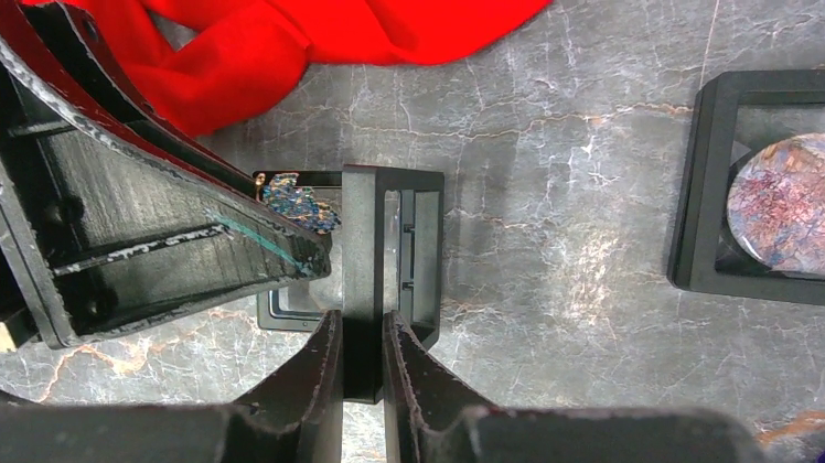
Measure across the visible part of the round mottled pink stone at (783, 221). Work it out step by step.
Physical size ≈ 4.1 cm
Edge pixels: (783, 141), (783, 270)
Size in pixels = 270 - 141 = 129 px
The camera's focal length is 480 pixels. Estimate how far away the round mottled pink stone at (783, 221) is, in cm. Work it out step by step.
Depth = focal length × physical size / size in pixels = 480 × 4.1 / 129 = 15.3 cm
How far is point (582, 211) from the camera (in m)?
0.182
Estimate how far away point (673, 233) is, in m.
0.173
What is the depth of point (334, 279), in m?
0.210
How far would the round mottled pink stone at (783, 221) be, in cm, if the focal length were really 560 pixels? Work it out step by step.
Depth = focal length × physical size / size in pixels = 560 × 4.1 / 129 = 17.8 cm
